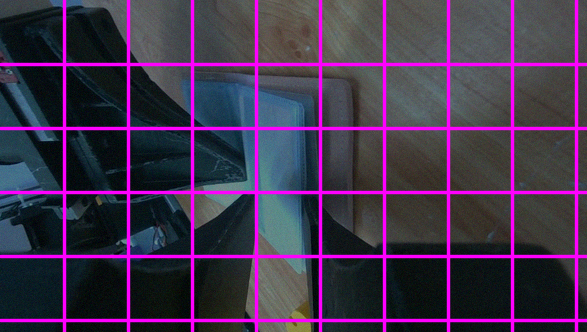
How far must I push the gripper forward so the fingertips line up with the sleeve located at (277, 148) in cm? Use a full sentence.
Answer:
The sleeve located at (277, 148) lies ahead of the gripper tips, along the gripper axis, by 2.1 cm.
